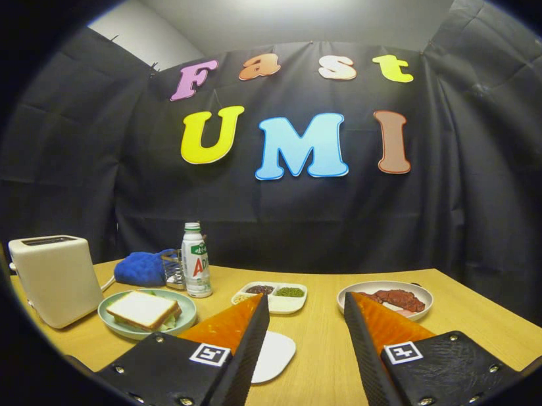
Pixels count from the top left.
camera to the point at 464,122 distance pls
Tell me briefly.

Around 58.9 centimetres.

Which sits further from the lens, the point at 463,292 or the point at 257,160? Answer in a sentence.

I think the point at 257,160.

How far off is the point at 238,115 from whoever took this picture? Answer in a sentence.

That's 90.5 centimetres.

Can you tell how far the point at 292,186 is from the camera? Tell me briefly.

Depth: 80.6 centimetres.

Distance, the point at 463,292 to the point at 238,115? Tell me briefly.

Around 111.1 centimetres, point to point.

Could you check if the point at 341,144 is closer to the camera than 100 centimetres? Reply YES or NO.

YES

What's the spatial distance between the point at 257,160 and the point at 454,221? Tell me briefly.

Roughly 85.1 centimetres.

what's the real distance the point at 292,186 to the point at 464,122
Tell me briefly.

Best guess: 85.0 centimetres.

